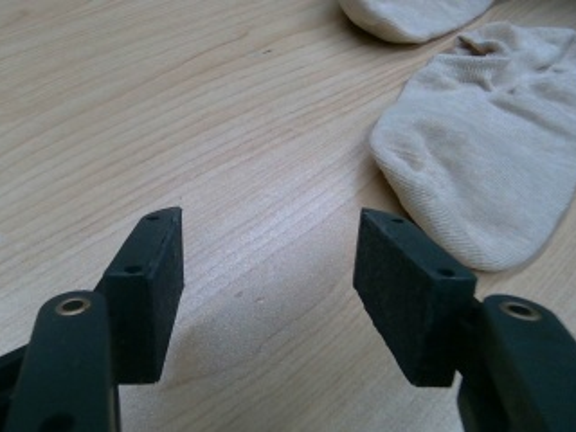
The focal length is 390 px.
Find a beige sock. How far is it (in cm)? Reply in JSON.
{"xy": [485, 135], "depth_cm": 16.5}
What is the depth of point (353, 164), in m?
0.165
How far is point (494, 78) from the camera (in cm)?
19.1
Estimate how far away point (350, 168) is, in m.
0.164
